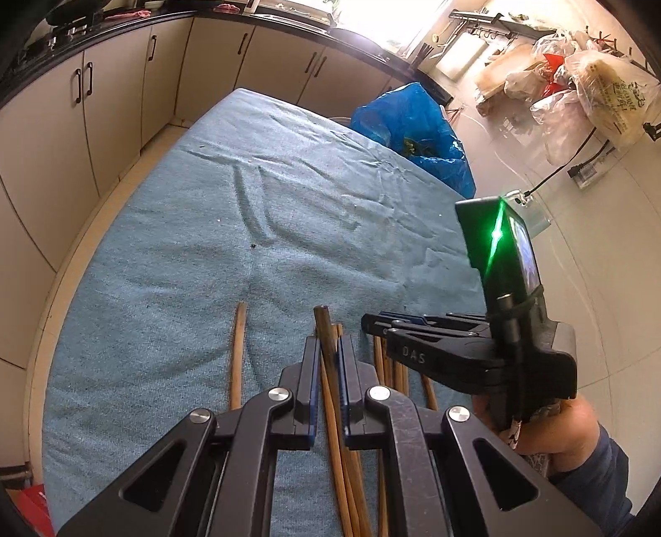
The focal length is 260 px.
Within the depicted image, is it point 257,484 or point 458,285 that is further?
point 458,285

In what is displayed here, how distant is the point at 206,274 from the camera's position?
7.53 inches

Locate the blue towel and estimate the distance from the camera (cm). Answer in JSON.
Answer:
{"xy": [197, 248], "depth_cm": 19.8}

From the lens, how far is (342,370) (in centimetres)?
9.2

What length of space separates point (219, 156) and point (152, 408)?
265 mm

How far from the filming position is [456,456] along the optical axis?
0.049 metres

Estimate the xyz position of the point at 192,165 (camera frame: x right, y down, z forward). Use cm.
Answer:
(-15.1, -11.4, 23.7)

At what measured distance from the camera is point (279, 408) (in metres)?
0.072

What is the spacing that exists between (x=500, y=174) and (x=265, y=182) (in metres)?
0.853

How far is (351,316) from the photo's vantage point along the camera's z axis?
0.777 feet

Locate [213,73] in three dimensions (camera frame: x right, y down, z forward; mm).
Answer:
(-631, -1065, 983)

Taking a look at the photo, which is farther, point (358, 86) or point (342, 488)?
point (358, 86)

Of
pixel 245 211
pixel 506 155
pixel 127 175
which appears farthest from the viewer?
pixel 127 175

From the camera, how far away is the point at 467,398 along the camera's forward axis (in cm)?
25.1

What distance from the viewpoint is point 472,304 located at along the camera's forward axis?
0.345 m

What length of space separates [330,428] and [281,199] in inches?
9.02

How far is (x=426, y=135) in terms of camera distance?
2.268ft

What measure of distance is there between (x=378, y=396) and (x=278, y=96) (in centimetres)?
147.6
